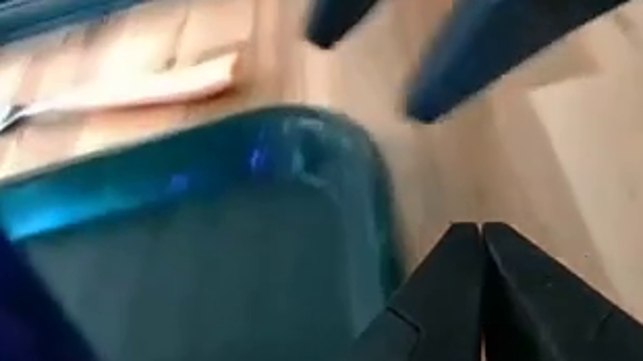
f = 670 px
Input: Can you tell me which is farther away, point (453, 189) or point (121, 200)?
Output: point (121, 200)
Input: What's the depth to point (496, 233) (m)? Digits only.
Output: 0.099
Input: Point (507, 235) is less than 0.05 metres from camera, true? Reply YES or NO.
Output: NO
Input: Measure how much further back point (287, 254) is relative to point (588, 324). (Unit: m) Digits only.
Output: 0.189
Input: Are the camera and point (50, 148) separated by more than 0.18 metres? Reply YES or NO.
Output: YES
